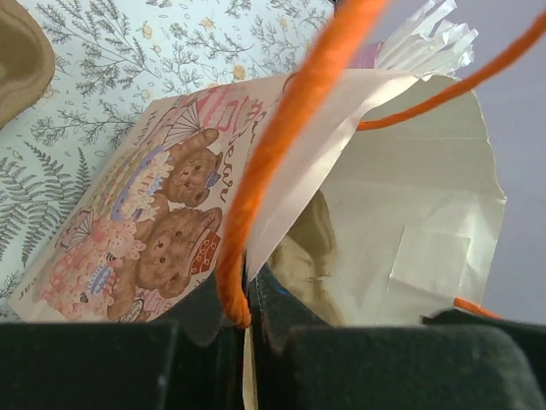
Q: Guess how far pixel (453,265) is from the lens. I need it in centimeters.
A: The distance from the camera to pixel (453,265) is 24.7 cm.
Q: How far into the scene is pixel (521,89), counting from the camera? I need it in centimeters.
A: From the viewpoint of this photo, pixel (521,89) is 51.0 cm away.
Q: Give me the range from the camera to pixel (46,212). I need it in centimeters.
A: From the look of it, pixel (46,212) is 31.2 cm from the camera.
